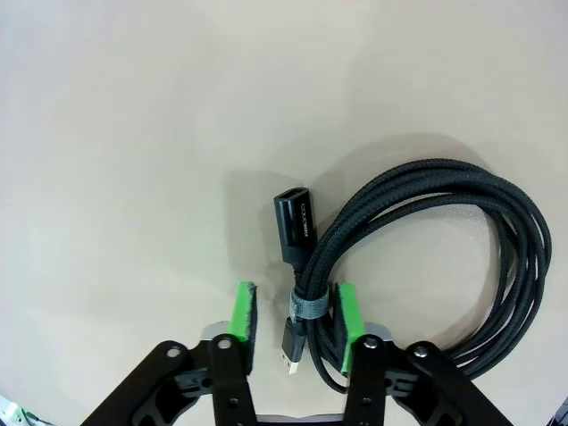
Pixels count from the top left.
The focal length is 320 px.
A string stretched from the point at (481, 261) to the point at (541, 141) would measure 7.0 centimeters.
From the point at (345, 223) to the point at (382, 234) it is 2.6 centimeters.
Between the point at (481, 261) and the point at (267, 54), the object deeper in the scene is the point at (481, 261).
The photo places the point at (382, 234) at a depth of 14.6 centimeters.
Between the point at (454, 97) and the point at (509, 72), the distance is 3.4 centimeters.
